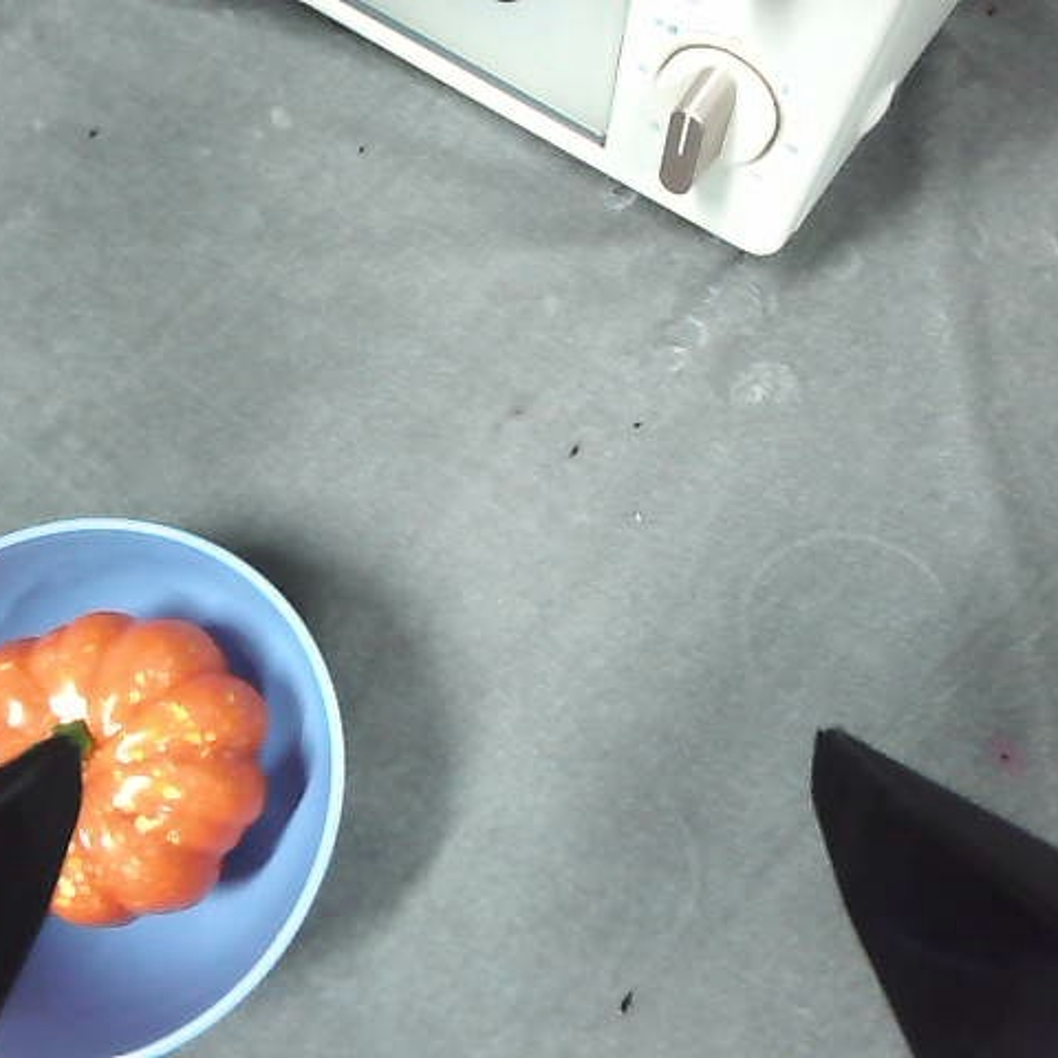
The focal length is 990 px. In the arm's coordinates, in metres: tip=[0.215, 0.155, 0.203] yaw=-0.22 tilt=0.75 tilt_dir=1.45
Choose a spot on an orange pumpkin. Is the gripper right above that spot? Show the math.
Orange pumpkin: at (175, 783)
Where the gripper would land: (494, 855)
Gap right in the picture ≈ -0.076 m
Gap up in the picture ≈ 0.013 m
Picture right, in the arm's axes = (cos(yaw), sin(yaw)) = (cos(-0.22), sin(-0.22)) = (0.976, -0.218)
Picture up, in the arm's axes = (-sin(yaw), cos(yaw)) = (0.218, 0.976)
Move = gap right * picture right + gap up * picture up = -0.076 * (0.976, -0.218) + 0.013 * (0.218, 0.976) = (-0.071, 0.029) m
New position = tip + move = (0.215, 0.155) + (-0.071, 0.029) = (0.144, 0.184) m
Distance to move = sqrt((-0.071)^2 + 0.029^2) = 0.077 m
Lined up (within 0.02 m)? 0.077 >= 0.02, so no
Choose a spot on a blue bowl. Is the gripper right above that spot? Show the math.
Blue bowl: at (131, 990)
Where the gripper would land: (494, 855)
Gap right in the picture ≈ -0.094 m
Gap up in the picture ≈ -0.035 m
Picture right, in the arm's axes = (cos(yaw), sin(yaw)) = (cos(-0.22), sin(-0.22)) = (0.976, -0.218)
Picture up, in the arm's axes = (-sin(yaw), cos(yaw)) = (0.218, 0.976)
Move = gap right * picture right + gap up * picture up = -0.094 * (0.976, -0.218) + (-0.035) * (0.218, 0.976) = (-0.099, -0.014) m
New position = tip + move = (0.215, 0.155) + (-0.099, -0.014) = (0.116, 0.141) m
Distance to move = sqrt((-0.099)^2 + (-0.014)^2) = 0.100 m
Lined up (within 0.02 m)? 0.100 >= 0.02, so no
